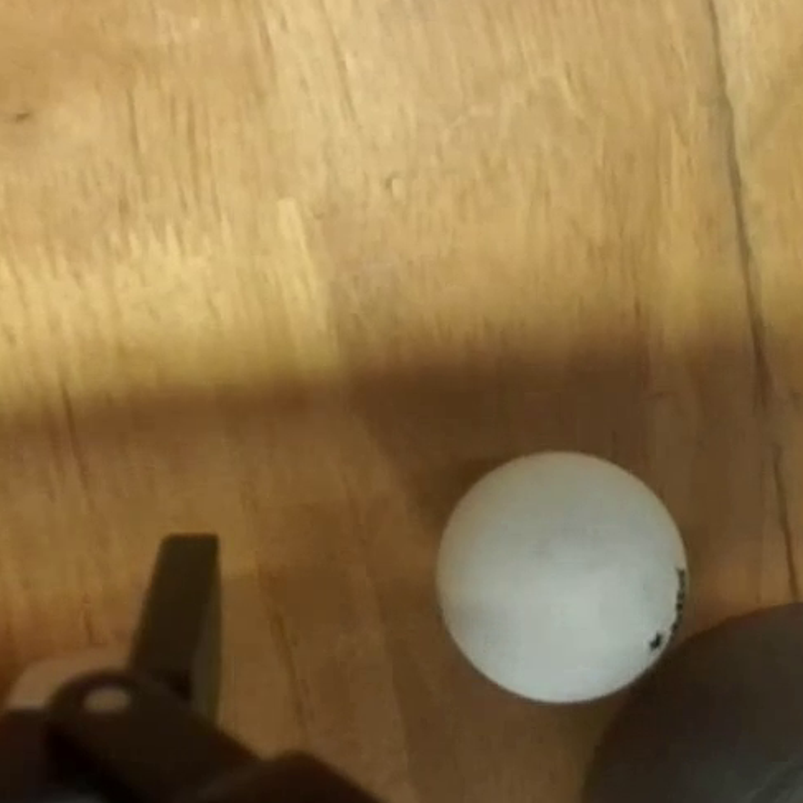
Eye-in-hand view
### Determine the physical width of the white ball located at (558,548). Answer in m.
0.04

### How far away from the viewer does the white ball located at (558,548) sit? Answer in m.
0.17

